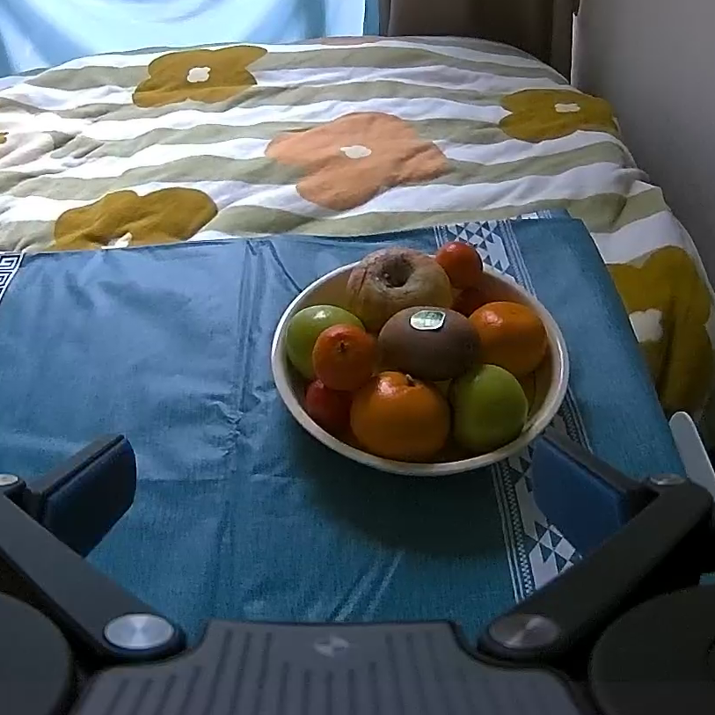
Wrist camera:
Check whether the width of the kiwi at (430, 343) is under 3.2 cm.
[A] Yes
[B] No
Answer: B
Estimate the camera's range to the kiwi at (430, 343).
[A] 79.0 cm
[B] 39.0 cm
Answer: B
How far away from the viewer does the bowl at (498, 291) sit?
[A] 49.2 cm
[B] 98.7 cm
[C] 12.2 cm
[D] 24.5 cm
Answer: A
